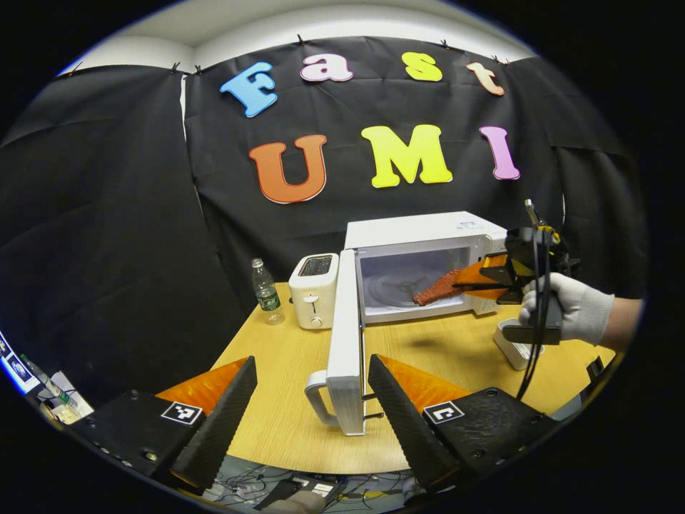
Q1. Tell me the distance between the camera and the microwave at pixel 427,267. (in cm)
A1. Roughly 69.7 centimetres.

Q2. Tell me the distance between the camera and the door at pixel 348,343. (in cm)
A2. Roughly 20.6 centimetres.

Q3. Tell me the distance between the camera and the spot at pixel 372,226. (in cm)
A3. Roughly 63.5 centimetres.

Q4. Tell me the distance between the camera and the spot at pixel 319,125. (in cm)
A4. Roughly 76.0 centimetres.

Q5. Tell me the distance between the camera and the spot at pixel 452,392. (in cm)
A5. Roughly 8.4 centimetres.

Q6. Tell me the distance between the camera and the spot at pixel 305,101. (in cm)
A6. Roughly 71.5 centimetres.

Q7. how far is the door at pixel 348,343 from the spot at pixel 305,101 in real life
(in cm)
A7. Roughly 97.1 centimetres.

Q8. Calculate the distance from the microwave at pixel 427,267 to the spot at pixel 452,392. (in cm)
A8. Roughly 65.2 centimetres.

